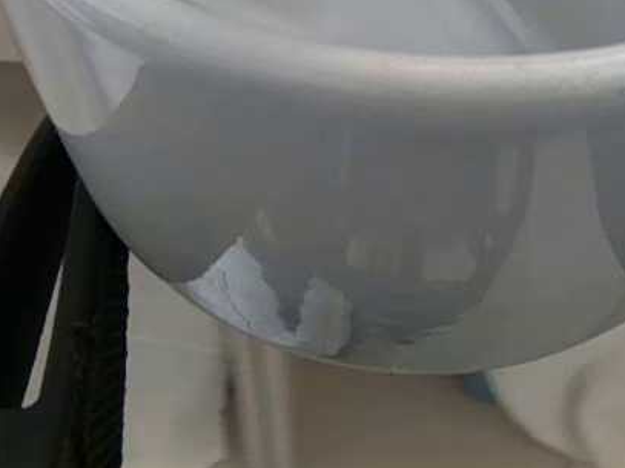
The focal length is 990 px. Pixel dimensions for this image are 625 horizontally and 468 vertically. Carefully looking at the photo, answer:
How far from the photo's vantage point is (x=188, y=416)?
0.770 m

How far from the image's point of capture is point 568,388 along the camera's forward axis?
747 mm

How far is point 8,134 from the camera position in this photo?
713mm

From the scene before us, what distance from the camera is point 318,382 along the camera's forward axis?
0.819 meters

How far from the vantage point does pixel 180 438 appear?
77.0cm
